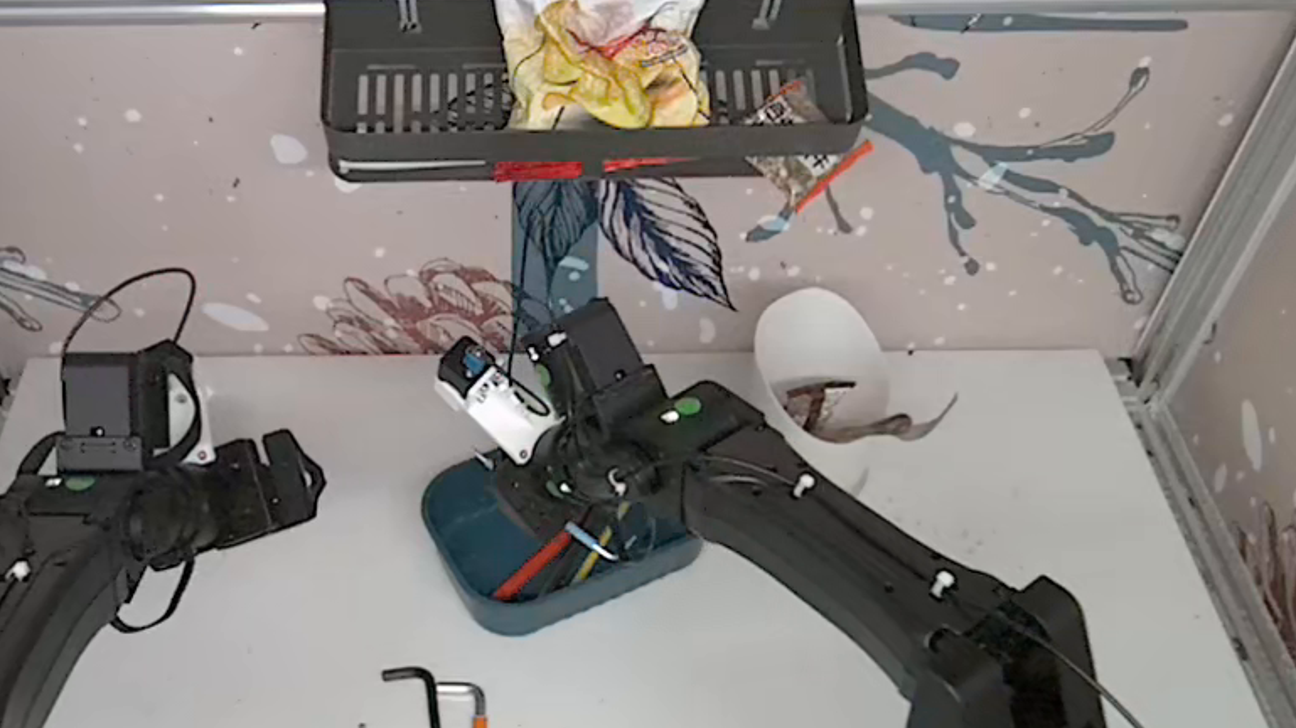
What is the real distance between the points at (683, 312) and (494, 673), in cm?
44.5
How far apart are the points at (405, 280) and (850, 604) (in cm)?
69.7
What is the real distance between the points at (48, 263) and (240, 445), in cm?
48.1
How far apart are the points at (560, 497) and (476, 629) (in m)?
0.228
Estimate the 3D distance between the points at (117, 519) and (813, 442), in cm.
61.6
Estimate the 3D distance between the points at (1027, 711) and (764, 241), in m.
0.668
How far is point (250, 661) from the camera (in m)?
1.029
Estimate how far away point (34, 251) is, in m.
1.177
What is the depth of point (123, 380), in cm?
71.7
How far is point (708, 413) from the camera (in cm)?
72.1
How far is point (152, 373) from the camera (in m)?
0.742
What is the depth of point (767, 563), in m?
0.675
